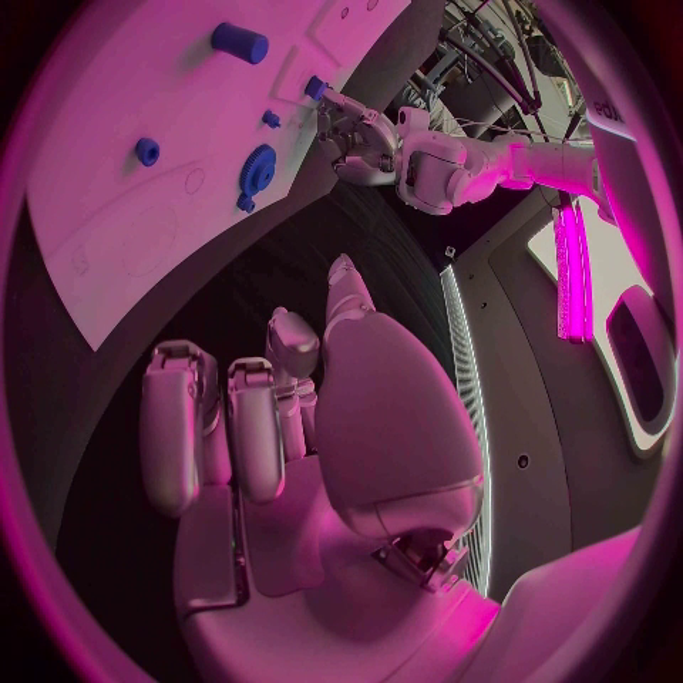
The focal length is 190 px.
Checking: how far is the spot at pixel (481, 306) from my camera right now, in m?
1.770 m

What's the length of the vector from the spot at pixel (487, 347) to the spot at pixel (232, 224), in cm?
204.2 cm

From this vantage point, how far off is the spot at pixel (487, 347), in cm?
149.7 cm

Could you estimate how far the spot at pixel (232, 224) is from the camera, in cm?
25.4 cm

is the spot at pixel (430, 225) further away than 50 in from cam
yes

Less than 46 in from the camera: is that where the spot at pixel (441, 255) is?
no

